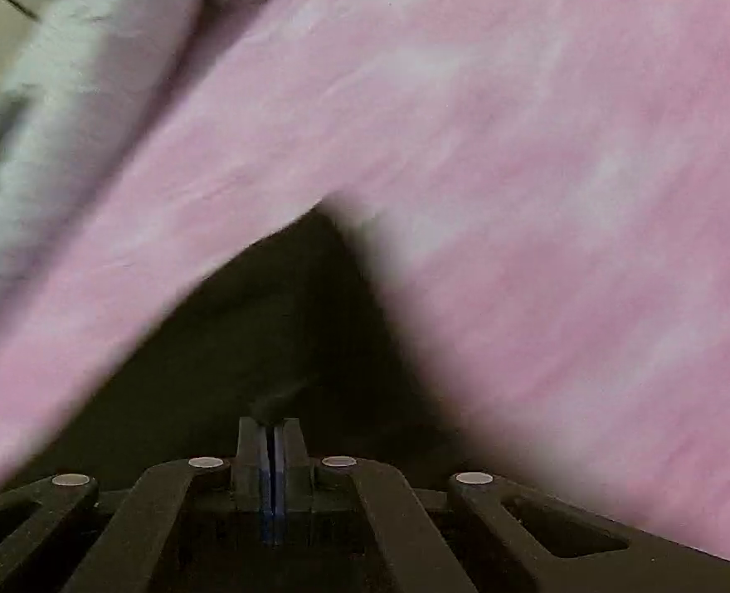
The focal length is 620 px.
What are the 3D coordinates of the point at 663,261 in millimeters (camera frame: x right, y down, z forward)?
(133, -15, 251)

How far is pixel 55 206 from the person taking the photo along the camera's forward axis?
2.052 ft

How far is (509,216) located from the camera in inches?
12.23

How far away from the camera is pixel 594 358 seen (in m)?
0.252

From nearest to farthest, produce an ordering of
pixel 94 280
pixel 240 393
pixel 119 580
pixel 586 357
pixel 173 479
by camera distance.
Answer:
1. pixel 119 580
2. pixel 173 479
3. pixel 586 357
4. pixel 240 393
5. pixel 94 280

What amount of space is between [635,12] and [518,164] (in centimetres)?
12.7

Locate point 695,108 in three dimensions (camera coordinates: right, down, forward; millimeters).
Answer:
(171, -92, 270)

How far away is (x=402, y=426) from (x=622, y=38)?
9.81 inches

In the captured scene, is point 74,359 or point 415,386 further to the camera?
point 74,359

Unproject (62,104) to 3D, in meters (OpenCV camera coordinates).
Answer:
(-0.322, -0.209, 0.587)

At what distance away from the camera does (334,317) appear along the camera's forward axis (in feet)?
1.129

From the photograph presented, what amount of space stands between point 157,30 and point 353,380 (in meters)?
0.466

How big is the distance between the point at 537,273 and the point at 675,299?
0.070m

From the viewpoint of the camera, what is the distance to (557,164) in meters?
0.307

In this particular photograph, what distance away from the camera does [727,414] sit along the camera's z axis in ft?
0.680

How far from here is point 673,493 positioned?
207 mm

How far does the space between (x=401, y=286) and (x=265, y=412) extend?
0.337 feet

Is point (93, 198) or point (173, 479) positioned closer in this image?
point (173, 479)

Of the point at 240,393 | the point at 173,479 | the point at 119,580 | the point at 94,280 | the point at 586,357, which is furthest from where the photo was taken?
the point at 94,280

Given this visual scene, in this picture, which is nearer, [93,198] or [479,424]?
[479,424]

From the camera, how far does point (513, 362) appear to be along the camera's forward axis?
0.896 ft

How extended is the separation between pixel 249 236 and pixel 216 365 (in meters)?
0.096

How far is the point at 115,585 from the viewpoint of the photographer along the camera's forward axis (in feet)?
0.196
